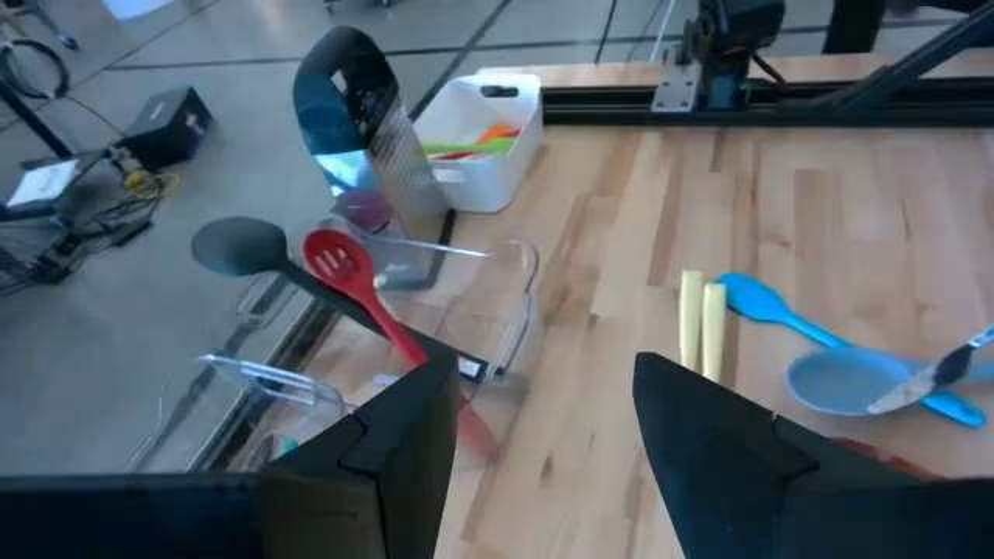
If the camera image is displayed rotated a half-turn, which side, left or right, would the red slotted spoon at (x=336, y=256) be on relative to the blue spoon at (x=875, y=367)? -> right
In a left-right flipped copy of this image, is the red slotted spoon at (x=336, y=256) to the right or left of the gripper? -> right
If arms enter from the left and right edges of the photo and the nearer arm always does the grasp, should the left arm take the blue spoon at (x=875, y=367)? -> no
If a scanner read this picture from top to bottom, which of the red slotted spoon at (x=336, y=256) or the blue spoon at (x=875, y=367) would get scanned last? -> the blue spoon
